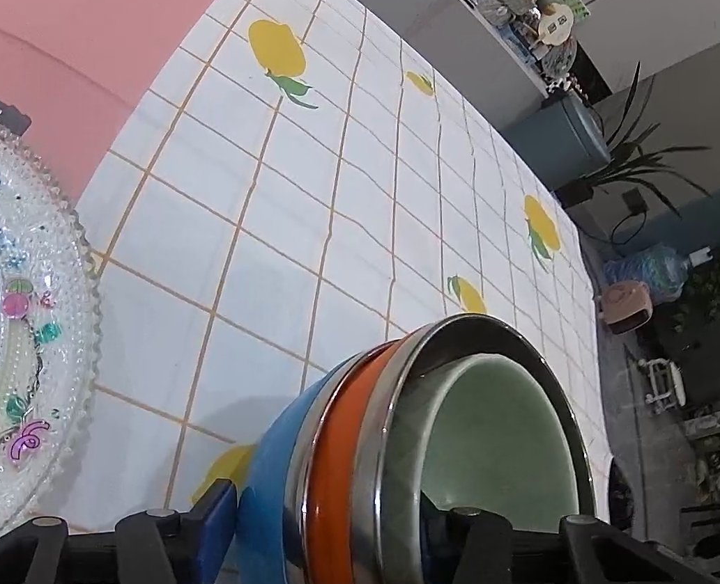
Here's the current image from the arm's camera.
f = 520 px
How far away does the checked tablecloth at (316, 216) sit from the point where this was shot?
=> From where the picture was taken, the checked tablecloth at (316, 216) is about 10.6 inches away.
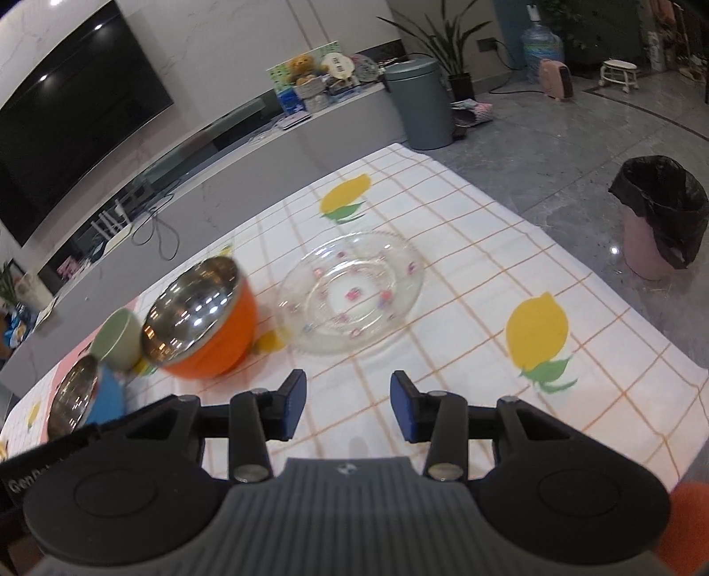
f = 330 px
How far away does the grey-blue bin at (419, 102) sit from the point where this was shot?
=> From where the picture was taken, the grey-blue bin at (419, 102) is about 45.9 inches away.
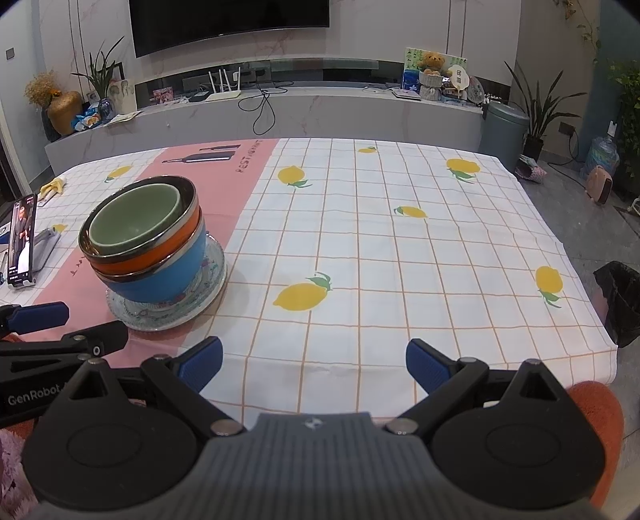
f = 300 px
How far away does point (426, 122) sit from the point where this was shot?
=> From where the picture was taken, point (426, 122) is about 54.5 inches away.
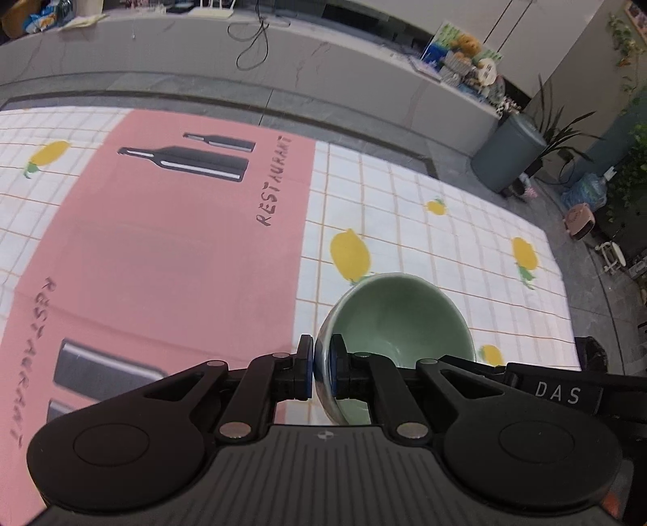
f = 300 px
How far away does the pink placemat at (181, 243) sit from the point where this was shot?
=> From where the picture was taken, the pink placemat at (181, 243) is about 10.5 inches away.
